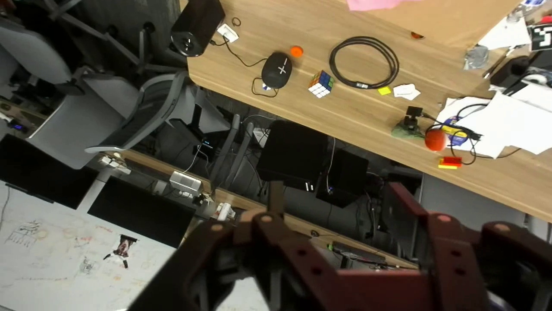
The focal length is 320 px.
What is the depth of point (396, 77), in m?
1.01
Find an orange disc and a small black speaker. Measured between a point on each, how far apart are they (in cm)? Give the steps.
Orange disc: pixel (297, 51), depth: about 103.6 cm
Small black speaker: pixel (277, 71), depth: about 103.5 cm
Gap across the image: about 9.3 cm
Depth gap = 103.6 - 103.5 = 0.1 cm
Straight-line distance = sqrt(gap across the image^2 + depth gap^2) = sqrt(9.3^2 + 0.1^2) = 9.3 cm
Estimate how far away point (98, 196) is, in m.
2.86
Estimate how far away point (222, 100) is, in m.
2.83
